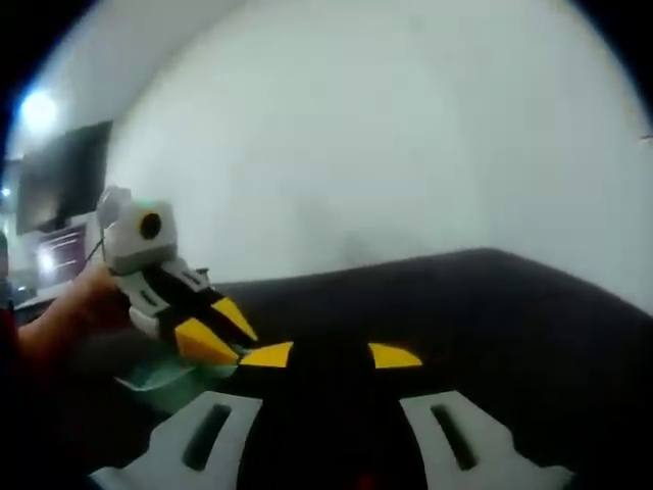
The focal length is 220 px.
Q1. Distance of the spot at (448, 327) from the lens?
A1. 183 millimeters

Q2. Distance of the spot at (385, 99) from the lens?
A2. 530 millimeters

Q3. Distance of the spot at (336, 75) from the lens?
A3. 559 millimeters

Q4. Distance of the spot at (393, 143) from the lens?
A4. 547 millimeters

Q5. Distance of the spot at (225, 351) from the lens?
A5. 115 millimeters

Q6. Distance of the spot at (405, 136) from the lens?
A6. 533 millimeters

